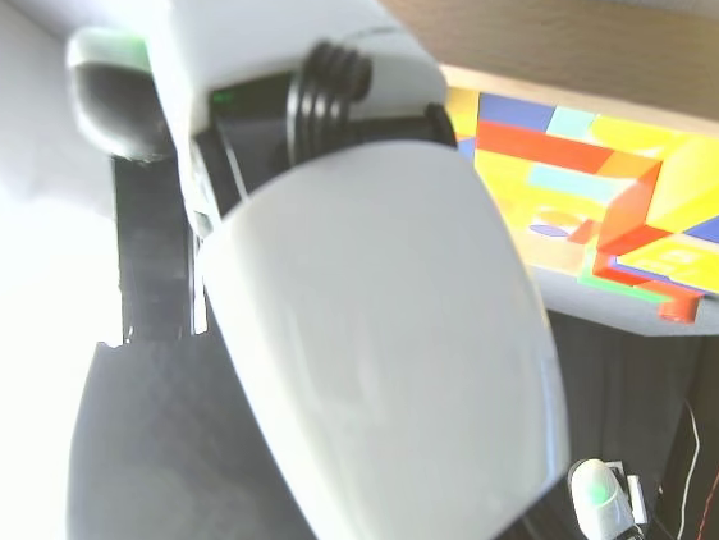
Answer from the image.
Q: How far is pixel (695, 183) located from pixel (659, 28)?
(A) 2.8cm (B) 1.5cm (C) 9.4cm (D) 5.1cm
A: (D) 5.1cm
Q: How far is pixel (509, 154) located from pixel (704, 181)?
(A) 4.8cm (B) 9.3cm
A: (B) 9.3cm
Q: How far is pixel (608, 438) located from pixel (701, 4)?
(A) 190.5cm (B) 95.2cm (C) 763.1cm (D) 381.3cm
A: (B) 95.2cm
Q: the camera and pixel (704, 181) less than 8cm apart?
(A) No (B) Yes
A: (A) No
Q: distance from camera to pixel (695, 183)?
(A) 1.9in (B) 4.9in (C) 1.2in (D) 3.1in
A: (B) 4.9in
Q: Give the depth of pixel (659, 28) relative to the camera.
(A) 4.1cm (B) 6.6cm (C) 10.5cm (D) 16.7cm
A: (C) 10.5cm
